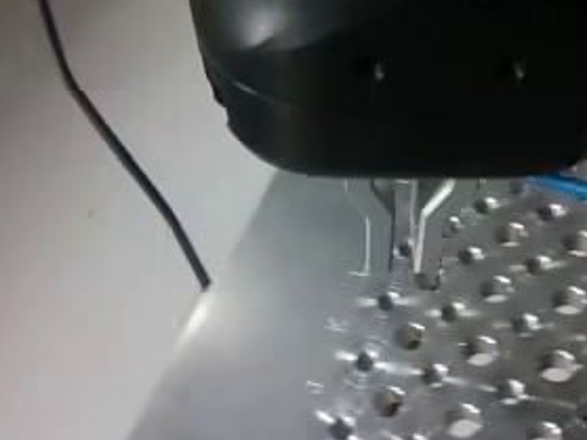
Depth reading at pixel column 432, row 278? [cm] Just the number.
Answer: 19.0
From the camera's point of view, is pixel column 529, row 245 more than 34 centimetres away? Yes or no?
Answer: No
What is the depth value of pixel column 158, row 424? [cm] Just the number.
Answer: 19.1
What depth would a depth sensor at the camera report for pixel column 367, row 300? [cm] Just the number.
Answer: 19.3
